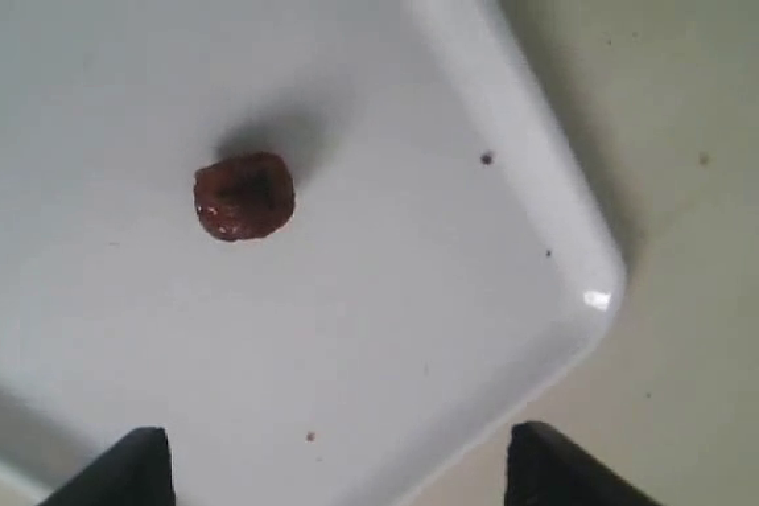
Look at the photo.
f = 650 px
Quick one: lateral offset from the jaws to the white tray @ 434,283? About 34mm to the right.
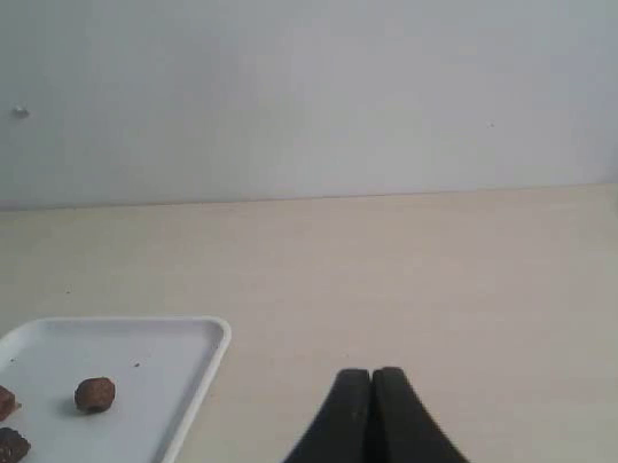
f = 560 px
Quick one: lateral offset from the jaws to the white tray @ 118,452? About 157mm to the left.
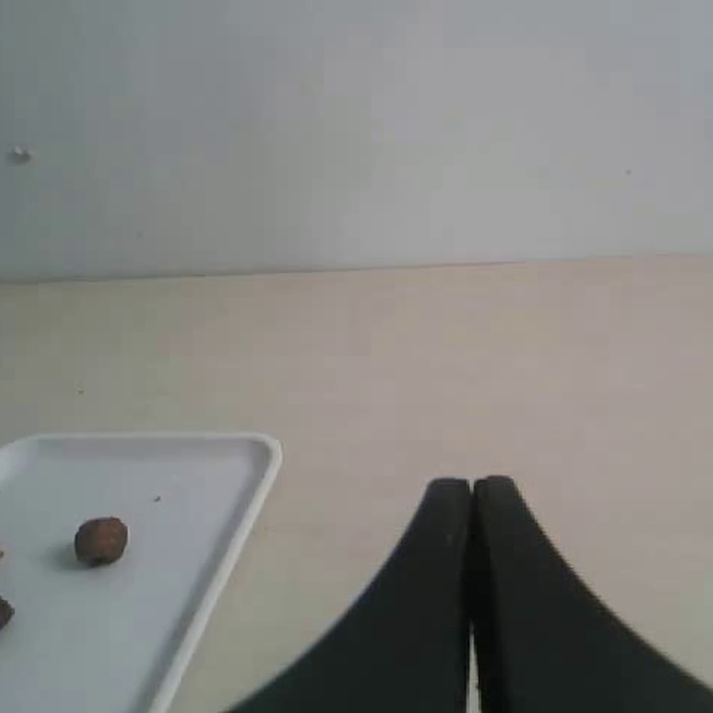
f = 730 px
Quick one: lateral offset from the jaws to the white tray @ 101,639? About 170mm to the left.
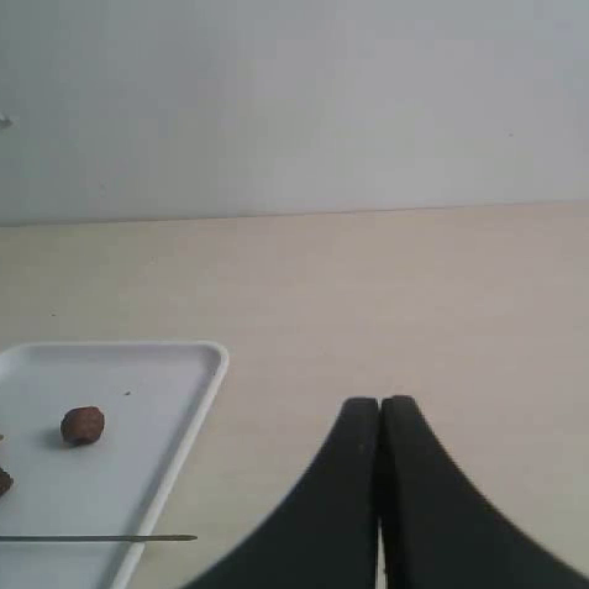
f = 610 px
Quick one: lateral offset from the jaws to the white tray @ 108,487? About 157mm to the left.
